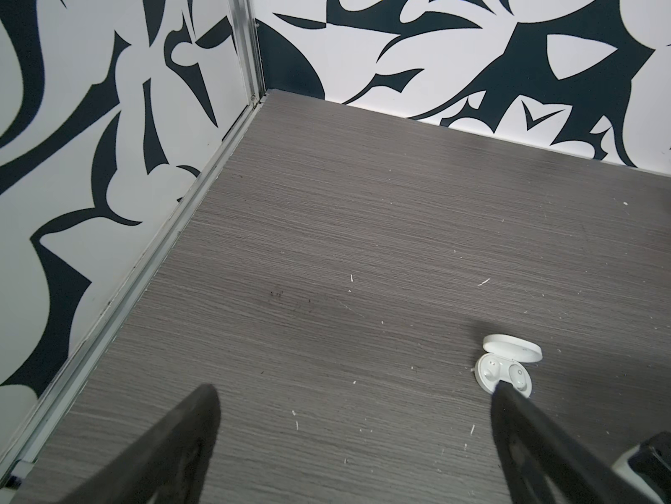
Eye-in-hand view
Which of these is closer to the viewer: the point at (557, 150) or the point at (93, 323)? the point at (93, 323)
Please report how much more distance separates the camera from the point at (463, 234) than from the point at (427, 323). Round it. 8 cm
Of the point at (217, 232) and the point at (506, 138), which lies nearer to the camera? the point at (217, 232)
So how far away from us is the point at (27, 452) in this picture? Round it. 29 cm
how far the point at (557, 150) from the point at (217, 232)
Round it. 70 cm
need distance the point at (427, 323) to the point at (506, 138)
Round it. 48 cm
